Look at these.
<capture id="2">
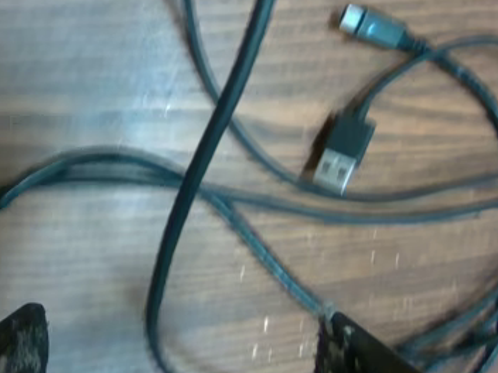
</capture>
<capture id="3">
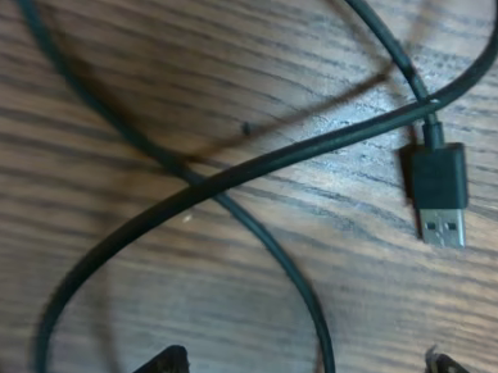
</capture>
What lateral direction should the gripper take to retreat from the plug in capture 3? left
